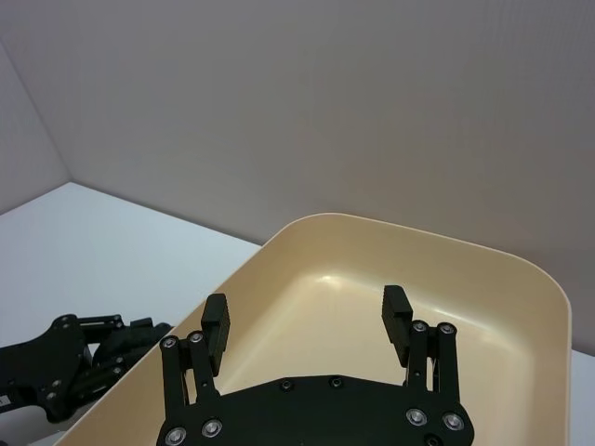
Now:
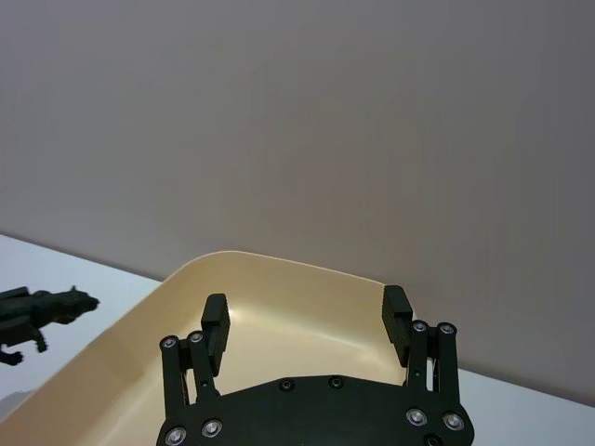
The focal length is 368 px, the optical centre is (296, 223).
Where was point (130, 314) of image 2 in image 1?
[232, 279]
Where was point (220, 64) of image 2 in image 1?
out of view
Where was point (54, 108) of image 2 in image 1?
[145, 65]
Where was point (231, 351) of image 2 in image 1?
[330, 321]
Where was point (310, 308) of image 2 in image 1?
[418, 279]
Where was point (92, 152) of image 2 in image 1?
[183, 111]
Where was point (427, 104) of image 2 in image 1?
out of view
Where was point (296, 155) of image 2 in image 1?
[420, 102]
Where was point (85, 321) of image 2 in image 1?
[179, 282]
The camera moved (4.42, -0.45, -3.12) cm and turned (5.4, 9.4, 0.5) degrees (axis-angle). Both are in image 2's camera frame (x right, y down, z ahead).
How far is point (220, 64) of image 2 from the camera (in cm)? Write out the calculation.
Same point in image 1: out of view, so can't triangulate
Estimated depth: about 30.1 cm
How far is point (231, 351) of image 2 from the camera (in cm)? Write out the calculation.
Same point in image 1: (330, 321)
Lens distortion: small
Corrected for the turn = (330, 321) rotated by (-5.4, -9.4, -0.5) degrees = (271, 359)
Disparity in x = 271 - 231 = 40 px
Pixels from centre = 271 - 296 = -25 px
Depth = (focal length * move right - pixels from centre * move ahead) / disparity = (368 * 4.42 - (-25) * (-3.12)) / 40 = (1626.56 - 78) / 40 = 1548.56 / 40 = 38.7 cm
